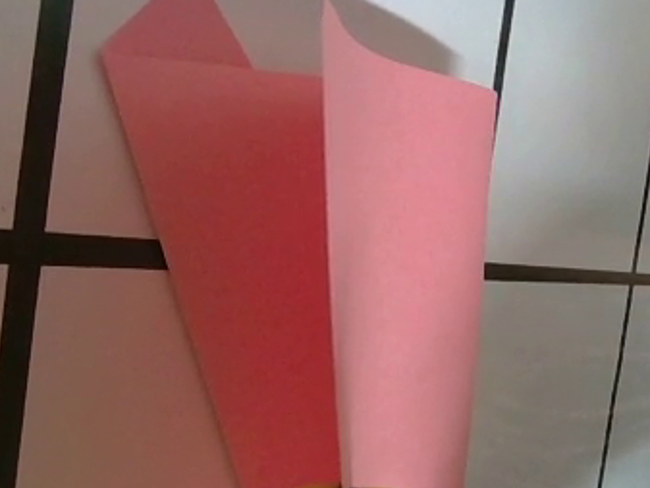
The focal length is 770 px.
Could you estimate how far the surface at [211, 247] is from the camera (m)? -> 0.108m
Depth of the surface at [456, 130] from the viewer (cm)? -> 14.7cm
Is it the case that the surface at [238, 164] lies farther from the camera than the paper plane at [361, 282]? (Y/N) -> N
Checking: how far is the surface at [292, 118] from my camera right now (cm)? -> 11.6cm
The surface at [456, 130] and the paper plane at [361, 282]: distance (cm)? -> 3.7cm
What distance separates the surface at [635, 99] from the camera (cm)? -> 22.0cm
